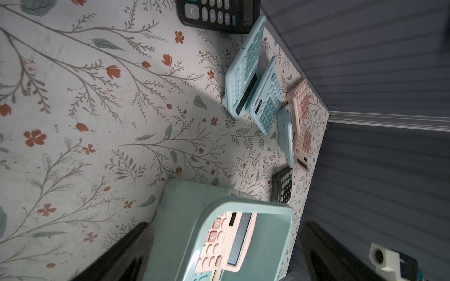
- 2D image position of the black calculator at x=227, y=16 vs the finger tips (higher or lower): Higher.
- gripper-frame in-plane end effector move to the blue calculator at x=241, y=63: Right by 1.0 in, then up by 3.0 in.
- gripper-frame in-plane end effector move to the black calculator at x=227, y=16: Right by 0.2 in, then up by 5.6 in.
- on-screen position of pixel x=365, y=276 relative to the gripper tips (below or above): Below.
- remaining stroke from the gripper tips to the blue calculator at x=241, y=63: 7.3 in.
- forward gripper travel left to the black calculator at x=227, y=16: 10.3 in.
